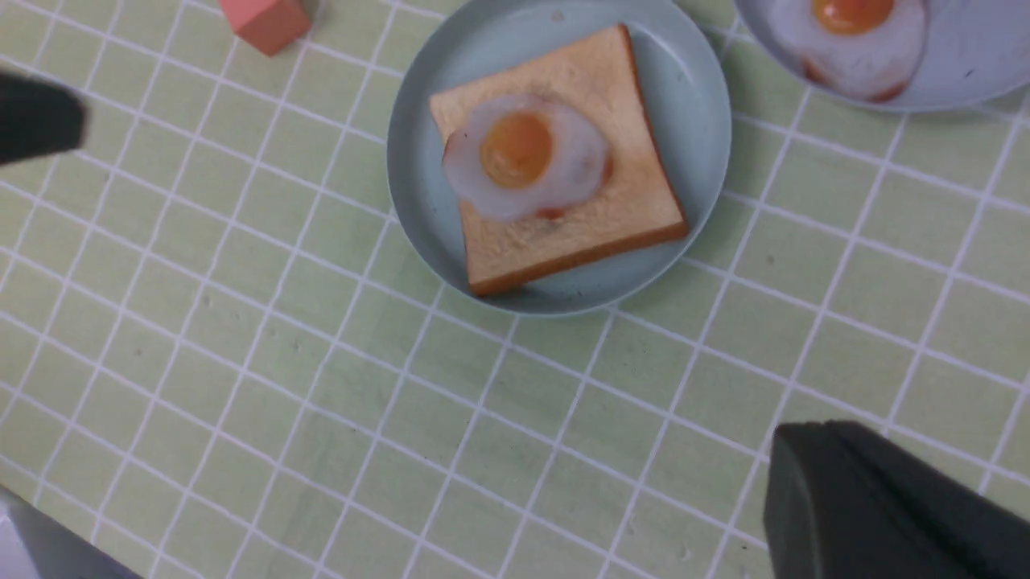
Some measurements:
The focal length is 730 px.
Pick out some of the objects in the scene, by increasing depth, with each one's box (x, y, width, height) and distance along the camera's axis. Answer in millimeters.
1. fried egg: [768, 0, 159, 102]; 361 mm
2. fried egg: [443, 94, 169, 127]; 381 mm
3. bread slice: [429, 24, 260, 272]; 383 mm
4. light blue plate: [387, 0, 344, 315]; 386 mm

